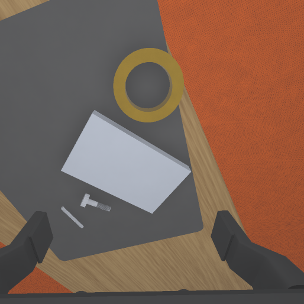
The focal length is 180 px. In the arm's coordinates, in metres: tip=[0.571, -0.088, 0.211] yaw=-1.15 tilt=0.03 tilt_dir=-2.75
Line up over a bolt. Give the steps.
Bolt: pixel (93, 203)
Spot straight below the gripper: (133, 117)
Gap right in the image ~ -0.089 m
Gap up in the image ~ -0.201 m
Image right, in the arm's axes = (cos(yaw), sin(yaw)) = (cos(-1.15), sin(-1.15)) = (0.408, -0.913)
Image up, in the arm's axes = (-sin(yaw), cos(yaw)) = (0.913, 0.408)
Move = gap right * image right + gap up * image up = -0.089 * (0.408, -0.913) + (-0.201) * (0.913, 0.408) = (-0.220, -0.001) m
Target = tip + move = (0.571, -0.088) + (-0.220, -0.001) = (0.351, -0.089) m
Length of the move = sqrt((-0.220)**2 + (-0.001)**2) = 0.220 m
Already lined up (within 0.02 m)? 0.220 >= 0.02, so no
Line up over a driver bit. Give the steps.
Driver bit: pixel (71, 217)
Spot straight below the gripper: (133, 117)
Gap right in the image ~ -0.150 m
Gap up in the image ~ -0.257 m
Image right, in the arm's axes = (cos(yaw), sin(yaw)) = (cos(-1.15), sin(-1.15)) = (0.408, -0.913)
Image up, in the arm's axes = (-sin(yaw), cos(yaw)) = (0.913, 0.408)
Move = gap right * image right + gap up * image up = -0.150 * (0.408, -0.913) + (-0.257) * (0.913, 0.408) = (-0.296, 0.032) m
Target = tip + move = (0.571, -0.088) + (-0.296, 0.032) = (0.275, -0.056) m
Length of the move = sqrt((-0.296)**2 + 0.032**2) = 0.298 m
Already lined up (within 0.02 m)? 0.298 >= 0.02, so no
